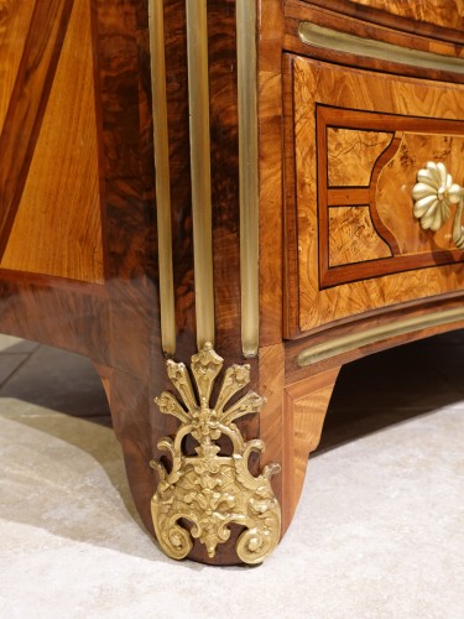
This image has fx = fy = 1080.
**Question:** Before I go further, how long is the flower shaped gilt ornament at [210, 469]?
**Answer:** Estimated 5.9 inches.

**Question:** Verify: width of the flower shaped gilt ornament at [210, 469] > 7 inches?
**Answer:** no

